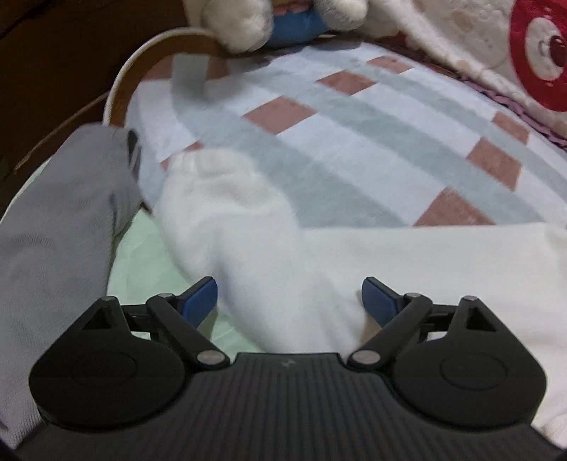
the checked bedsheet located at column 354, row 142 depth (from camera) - 269 millimeters
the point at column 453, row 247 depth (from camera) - 186 millimeters
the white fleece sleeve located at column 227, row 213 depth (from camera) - 176 millimeters
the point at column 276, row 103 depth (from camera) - 329 millimeters
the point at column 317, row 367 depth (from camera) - 58 millimeters
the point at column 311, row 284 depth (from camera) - 157 millimeters
